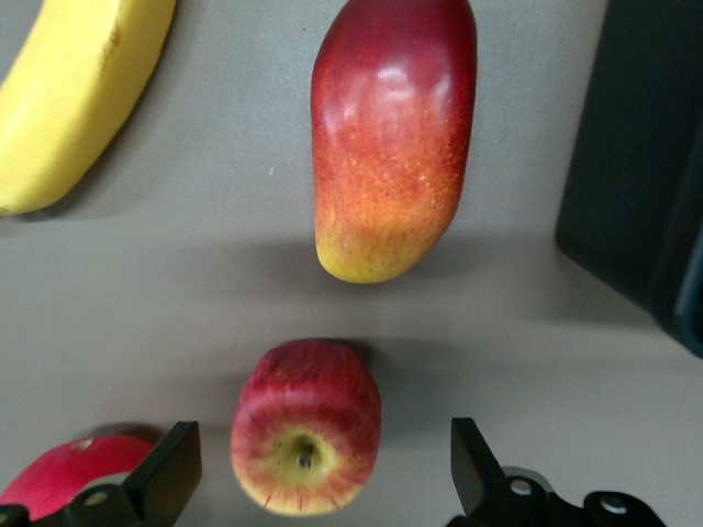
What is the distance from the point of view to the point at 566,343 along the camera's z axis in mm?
224

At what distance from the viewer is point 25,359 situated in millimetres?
229

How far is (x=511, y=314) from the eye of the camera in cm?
22.1

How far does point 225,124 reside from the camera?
20.0 cm

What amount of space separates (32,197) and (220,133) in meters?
0.084

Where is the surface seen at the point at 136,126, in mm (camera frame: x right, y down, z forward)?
(-103, -67, 200)

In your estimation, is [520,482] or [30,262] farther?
[30,262]

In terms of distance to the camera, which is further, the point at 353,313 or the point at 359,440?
the point at 353,313

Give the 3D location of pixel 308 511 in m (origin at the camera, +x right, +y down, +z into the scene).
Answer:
(-0.020, 0.102, 0.177)

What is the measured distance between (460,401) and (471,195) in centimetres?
11.1

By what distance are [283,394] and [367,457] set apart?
0.044 meters

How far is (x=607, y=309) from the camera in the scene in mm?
219

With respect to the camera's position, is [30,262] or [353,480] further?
[30,262]

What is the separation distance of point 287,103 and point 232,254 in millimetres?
78

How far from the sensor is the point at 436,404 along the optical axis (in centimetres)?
23.3

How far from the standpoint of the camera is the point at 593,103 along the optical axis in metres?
0.186

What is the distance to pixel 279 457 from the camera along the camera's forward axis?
0.572ft
